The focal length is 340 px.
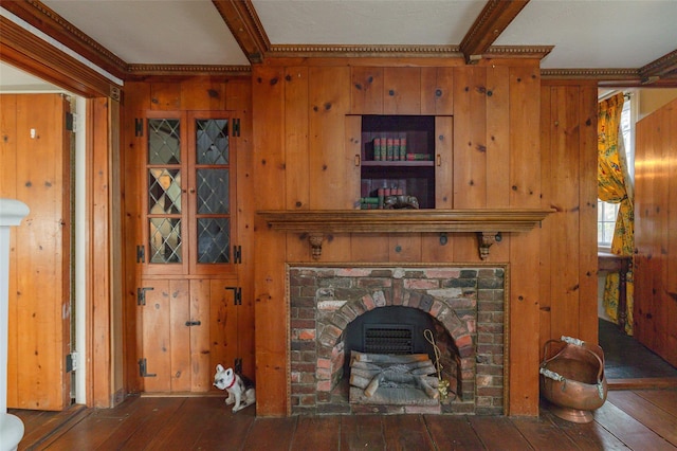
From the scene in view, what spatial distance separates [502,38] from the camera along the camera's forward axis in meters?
1.98

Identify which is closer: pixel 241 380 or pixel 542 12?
pixel 542 12

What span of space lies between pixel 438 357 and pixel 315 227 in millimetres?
1293

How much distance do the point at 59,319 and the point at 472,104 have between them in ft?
9.83

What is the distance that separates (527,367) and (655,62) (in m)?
2.20

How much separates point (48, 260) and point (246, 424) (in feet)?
5.50

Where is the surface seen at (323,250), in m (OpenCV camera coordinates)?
(-0.10, 0.16, 2.14)

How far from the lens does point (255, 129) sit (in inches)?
83.6

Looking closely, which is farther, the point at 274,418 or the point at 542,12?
the point at 274,418

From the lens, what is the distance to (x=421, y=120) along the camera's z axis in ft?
7.37

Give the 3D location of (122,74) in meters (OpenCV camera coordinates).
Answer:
(-1.49, -1.04, 2.32)

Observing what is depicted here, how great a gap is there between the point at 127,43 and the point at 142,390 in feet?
7.59

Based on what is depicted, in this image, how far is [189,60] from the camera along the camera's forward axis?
225 centimetres

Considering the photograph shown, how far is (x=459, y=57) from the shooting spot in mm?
2090

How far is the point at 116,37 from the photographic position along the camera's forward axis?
198 cm

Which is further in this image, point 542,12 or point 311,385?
point 311,385

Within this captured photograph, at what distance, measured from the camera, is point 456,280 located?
214 cm

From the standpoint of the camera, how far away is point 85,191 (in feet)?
7.44

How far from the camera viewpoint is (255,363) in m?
2.26

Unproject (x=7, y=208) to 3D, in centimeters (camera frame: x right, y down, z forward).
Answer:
(-58, -3, 59)

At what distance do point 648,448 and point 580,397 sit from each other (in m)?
0.35
